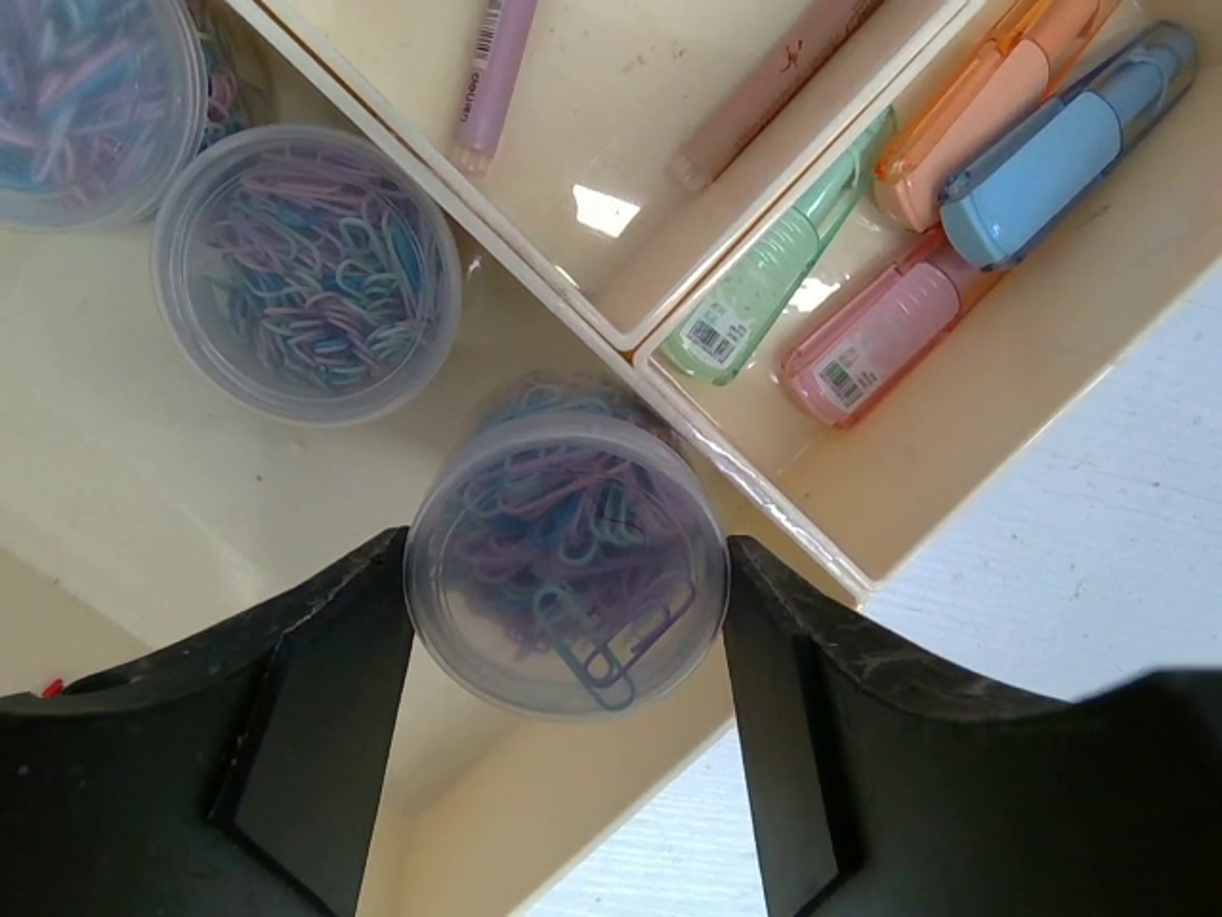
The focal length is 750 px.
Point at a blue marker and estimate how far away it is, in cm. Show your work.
Pixel: (1024, 182)
Edges: (1040, 109), (1105, 174)
Size in pixels = √((1105 - 1040)² + (174 - 109)²) = 92 px
Actual size ≈ 2.3 cm
Depth = focal length × actual size / size in pixels = 750 × 2.3 / 92 = 18.7 cm
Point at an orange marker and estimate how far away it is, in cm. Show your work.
Pixel: (1037, 42)
Edges: (961, 70), (1017, 119)
Size in pixels = √((1017 - 961)² + (119 - 70)²) = 74 px
Actual size ≈ 1.8 cm
Depth = focal length × actual size / size in pixels = 750 × 1.8 / 74 = 18.2 cm
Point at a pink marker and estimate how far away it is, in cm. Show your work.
Pixel: (854, 358)
Edges: (861, 295), (920, 358)
Size in pixels = √((920 - 861)² + (358 - 295)²) = 86 px
Actual size ≈ 2.3 cm
Depth = focal length × actual size / size in pixels = 750 × 2.3 / 86 = 20.1 cm
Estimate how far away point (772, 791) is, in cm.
10.5
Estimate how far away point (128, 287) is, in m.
0.191
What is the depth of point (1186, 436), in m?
0.236
